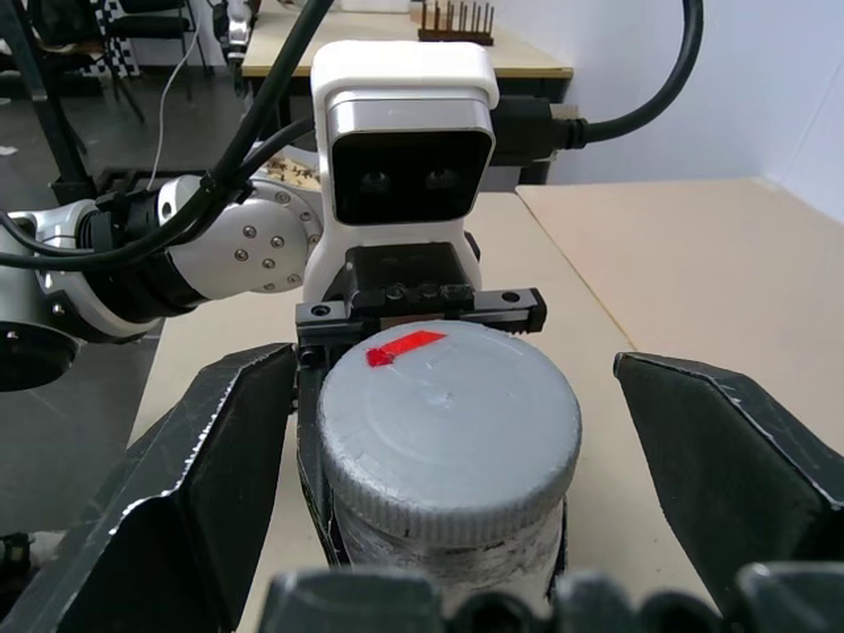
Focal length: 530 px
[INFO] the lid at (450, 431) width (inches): 1.7
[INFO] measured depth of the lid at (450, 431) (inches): 3.3
